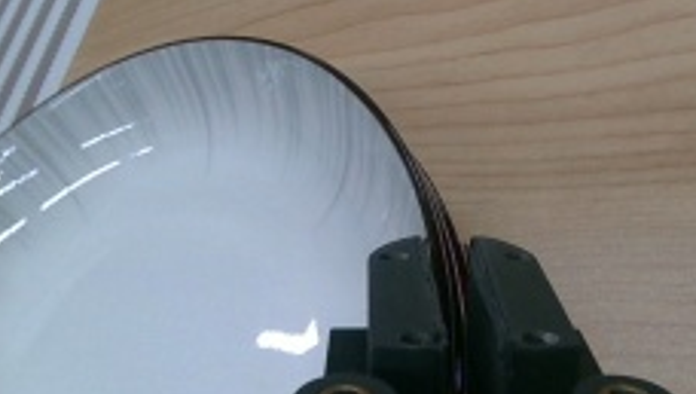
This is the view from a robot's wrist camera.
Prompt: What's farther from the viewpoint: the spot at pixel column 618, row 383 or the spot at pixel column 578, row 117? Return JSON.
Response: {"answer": "spot at pixel column 578, row 117"}

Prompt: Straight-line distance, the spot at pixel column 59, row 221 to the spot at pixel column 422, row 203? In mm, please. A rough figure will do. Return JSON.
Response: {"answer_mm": 134}

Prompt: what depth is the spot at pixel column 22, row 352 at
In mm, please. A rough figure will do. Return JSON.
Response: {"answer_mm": 193}

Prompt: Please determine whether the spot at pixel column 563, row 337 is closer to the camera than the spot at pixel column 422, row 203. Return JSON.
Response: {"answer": true}

